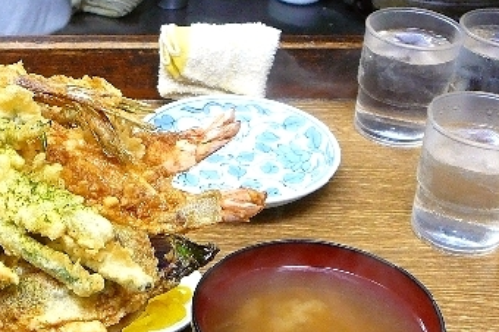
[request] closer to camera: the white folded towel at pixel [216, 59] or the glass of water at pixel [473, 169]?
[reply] The glass of water.
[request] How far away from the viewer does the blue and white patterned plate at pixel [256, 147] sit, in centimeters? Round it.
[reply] 86 cm.
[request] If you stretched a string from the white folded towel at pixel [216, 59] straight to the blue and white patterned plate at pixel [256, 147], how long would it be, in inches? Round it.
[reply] 3 in.
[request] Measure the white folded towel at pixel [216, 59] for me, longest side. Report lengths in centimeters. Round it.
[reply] 8 cm.
